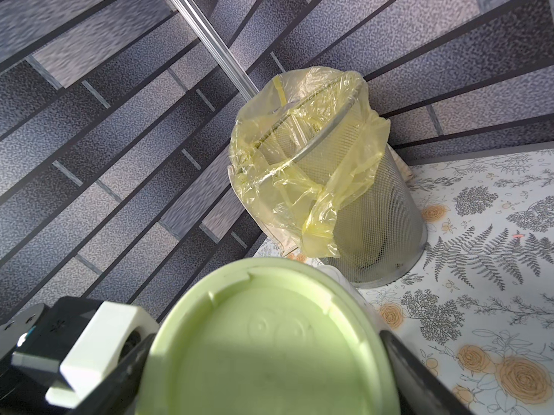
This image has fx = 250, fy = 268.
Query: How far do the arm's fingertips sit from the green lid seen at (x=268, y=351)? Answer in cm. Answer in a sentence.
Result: Measured at the fingertips, my distance to the green lid seen at (x=268, y=351) is 1.1 centimetres.
